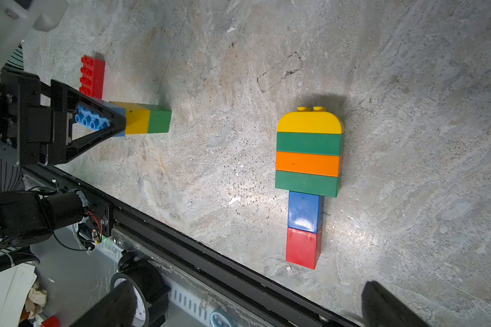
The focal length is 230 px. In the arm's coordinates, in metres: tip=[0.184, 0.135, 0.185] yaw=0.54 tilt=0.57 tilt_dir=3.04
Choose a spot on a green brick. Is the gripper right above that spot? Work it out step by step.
Green brick: at (312, 184)
Spot straight below the gripper: (317, 201)
Error right in the image: about -0.005 m
Error up in the image: about 0.016 m
Image right, in the arm's axes = (cos(yaw), sin(yaw)) = (cos(0.54), sin(0.54)) = (0.858, 0.514)
Image up, in the arm's axes = (-sin(yaw), cos(yaw)) = (-0.514, 0.858)
Move = error right * image right + error up * image up = -0.005 * (0.858, 0.514) + 0.016 * (-0.514, 0.858) = (-0.013, 0.011) m
Target = tip + move = (0.184, 0.135) + (-0.013, 0.011) = (0.171, 0.146) m
Distance to move = sqrt((-0.013)^2 + 0.011^2) = 0.017 m
Lined up (within 0.02 m)? 0.017 < 0.02, so yes
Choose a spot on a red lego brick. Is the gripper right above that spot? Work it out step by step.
Red lego brick: at (304, 242)
Spot straight below the gripper: (317, 201)
Error right in the image: about -0.011 m
Error up in the image: about -0.044 m
Image right, in the arm's axes = (cos(yaw), sin(yaw)) = (cos(0.54), sin(0.54)) = (0.858, 0.514)
Image up, in the arm's axes = (-sin(yaw), cos(yaw)) = (-0.514, 0.858)
Move = error right * image right + error up * image up = -0.011 * (0.858, 0.514) + (-0.044) * (-0.514, 0.858) = (0.013, -0.043) m
Target = tip + move = (0.184, 0.135) + (0.013, -0.043) = (0.197, 0.092) m
Distance to move = sqrt(0.013^2 + (-0.043)^2) = 0.045 m
Lined up (within 0.02 m)? 0.045 >= 0.02, so no
